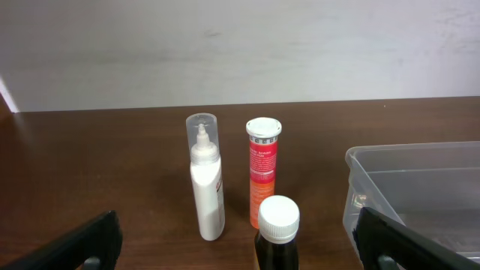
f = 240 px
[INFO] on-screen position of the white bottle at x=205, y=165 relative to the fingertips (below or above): above
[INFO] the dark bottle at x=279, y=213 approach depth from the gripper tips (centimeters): 6.2
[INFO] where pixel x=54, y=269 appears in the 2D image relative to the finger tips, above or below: below
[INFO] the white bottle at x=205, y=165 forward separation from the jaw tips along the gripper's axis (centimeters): 13.4
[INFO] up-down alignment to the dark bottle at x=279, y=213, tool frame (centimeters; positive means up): -5.5
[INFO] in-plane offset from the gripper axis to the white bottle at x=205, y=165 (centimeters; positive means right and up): -3.4, -6.1
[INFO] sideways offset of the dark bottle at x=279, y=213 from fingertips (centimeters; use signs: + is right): +2.9
